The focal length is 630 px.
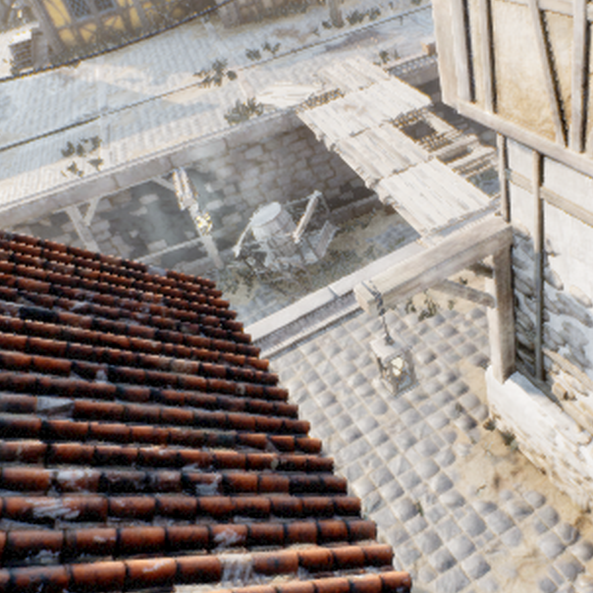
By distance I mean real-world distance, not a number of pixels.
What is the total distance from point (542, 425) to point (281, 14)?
19.9 metres

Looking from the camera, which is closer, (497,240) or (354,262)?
(497,240)

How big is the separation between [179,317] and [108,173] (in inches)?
458

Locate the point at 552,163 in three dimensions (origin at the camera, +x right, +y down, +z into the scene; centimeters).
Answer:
(197, -101, 466)

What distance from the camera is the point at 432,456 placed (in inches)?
290

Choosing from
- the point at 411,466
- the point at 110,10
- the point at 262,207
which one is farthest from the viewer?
the point at 110,10

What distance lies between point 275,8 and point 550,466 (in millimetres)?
20349

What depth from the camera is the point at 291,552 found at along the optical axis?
316 centimetres

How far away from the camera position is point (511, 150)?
507cm

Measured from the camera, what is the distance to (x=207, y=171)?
645 inches

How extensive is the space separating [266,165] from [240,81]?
3490 millimetres

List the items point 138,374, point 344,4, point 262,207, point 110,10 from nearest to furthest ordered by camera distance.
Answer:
point 138,374, point 262,207, point 344,4, point 110,10

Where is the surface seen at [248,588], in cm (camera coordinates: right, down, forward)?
(-21, 132, 285)

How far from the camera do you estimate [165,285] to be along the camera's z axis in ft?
18.0

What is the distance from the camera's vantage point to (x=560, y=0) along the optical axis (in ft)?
11.8

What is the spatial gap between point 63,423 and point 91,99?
19.2 metres

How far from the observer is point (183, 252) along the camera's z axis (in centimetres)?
1719

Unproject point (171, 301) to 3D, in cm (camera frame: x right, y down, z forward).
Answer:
(-99, 4, 519)

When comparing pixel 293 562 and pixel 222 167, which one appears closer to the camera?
pixel 293 562

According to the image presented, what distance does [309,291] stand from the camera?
15679mm

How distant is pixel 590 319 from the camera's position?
5122 mm

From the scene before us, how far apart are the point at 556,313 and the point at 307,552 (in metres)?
3.51
